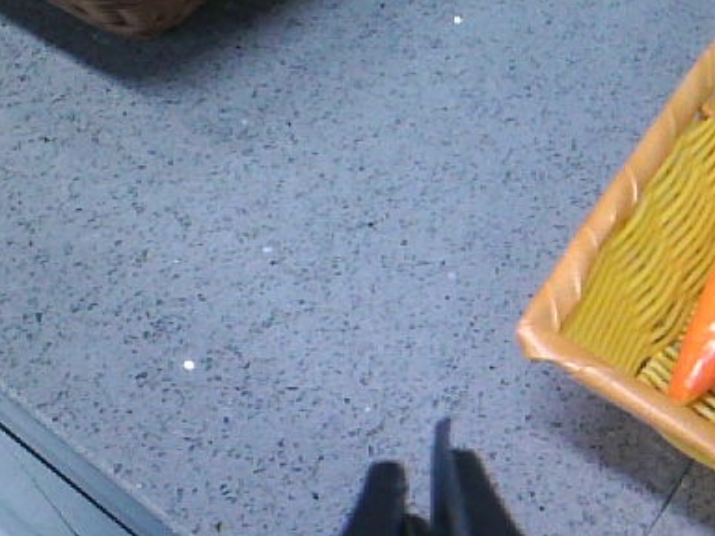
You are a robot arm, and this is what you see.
The yellow basket at (695,188) has a depth from the camera of 14.0 inches.
The spot at (254,432) sits 13.6 inches from the camera.
The real-world distance between the spot at (384,386) and the yellow basket at (695,188) is approximately 5.7 inches.
